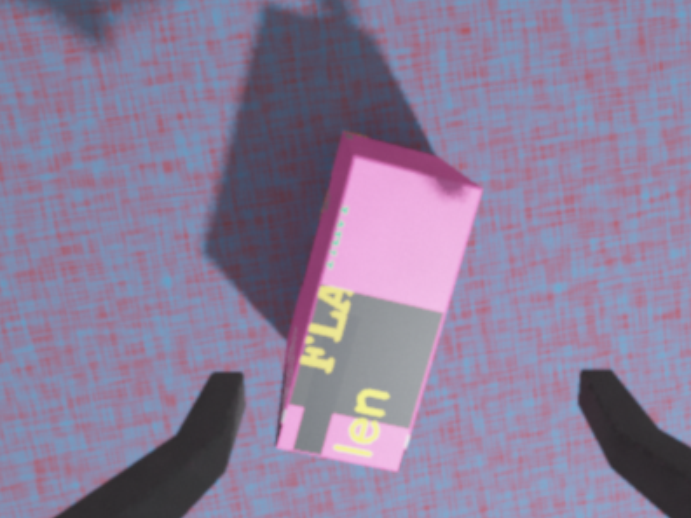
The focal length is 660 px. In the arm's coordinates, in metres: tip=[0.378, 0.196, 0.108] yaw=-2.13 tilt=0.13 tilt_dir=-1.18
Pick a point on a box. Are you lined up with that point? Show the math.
Box: at (372, 302)
Spot straight below the gripper: (386, 302)
Gap right in the picture ~ -0.004 m
Gap up in the picture ~ 0.000 m
Picture right, in the arm's axes = (cos(yaw), sin(yaw)) = (cos(-2.13), sin(-2.13)) = (-0.531, -0.848)
Picture up, in the arm's axes = (-sin(yaw), cos(yaw)) = (0.848, -0.531)
Move = gap right * picture right + gap up * picture up = -0.004 * (-0.531, -0.848) + 0.000 * (0.848, -0.531) = (0.002, 0.003) m
New position = tip + move = (0.378, 0.196) + (0.002, 0.003) = (0.380, 0.199) m
Distance to move = sqrt(0.002**2 + 0.003**2) = 0.004 m
Lined up (within 0.02 m)? 0.004 < 0.02, so yes
